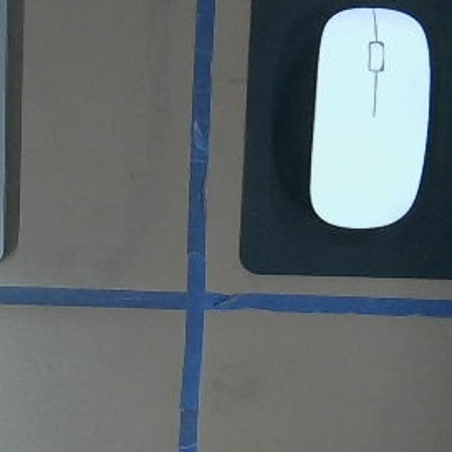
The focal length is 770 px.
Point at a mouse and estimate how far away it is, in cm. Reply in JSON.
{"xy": [375, 72], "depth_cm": 39.2}
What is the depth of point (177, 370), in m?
0.43
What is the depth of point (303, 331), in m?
0.43
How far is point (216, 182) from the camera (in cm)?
42.0
